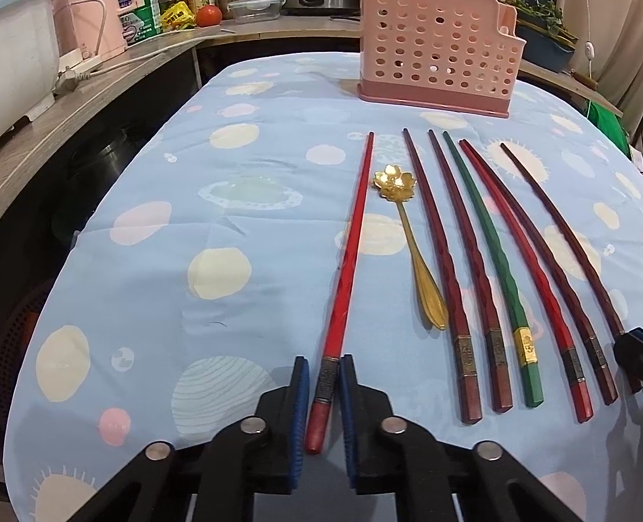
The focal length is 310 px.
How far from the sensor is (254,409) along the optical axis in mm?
114

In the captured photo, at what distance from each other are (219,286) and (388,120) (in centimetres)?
21.9

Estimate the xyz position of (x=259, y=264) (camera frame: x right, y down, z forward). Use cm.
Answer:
(-3.2, 0.2, 16.1)

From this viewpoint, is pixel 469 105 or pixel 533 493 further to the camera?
pixel 469 105

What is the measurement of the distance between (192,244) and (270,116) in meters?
0.17

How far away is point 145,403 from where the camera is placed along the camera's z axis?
0.11 metres

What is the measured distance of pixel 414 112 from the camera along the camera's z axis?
0.29 metres

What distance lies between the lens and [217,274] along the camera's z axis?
0.16 meters

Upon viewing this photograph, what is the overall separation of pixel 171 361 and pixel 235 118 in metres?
0.25

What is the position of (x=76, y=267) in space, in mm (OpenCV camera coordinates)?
(-166, 1, 165)

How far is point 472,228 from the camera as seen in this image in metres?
0.17

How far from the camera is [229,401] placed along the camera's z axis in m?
0.12

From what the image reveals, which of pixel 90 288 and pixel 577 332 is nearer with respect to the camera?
pixel 577 332

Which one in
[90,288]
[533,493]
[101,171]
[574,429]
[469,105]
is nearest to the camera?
[533,493]

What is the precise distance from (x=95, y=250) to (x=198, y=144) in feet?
0.43

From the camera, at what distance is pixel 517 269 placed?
0.513 ft

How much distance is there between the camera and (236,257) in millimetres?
165

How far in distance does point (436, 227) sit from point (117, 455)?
0.668ft

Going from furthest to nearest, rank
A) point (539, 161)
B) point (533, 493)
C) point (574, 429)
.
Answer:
point (539, 161) > point (574, 429) > point (533, 493)

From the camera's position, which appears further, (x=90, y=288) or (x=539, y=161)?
(x=539, y=161)

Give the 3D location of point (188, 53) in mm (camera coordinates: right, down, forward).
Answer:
(-267, -425, 490)

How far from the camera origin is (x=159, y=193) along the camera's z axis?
0.21 metres

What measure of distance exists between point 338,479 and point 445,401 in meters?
0.05
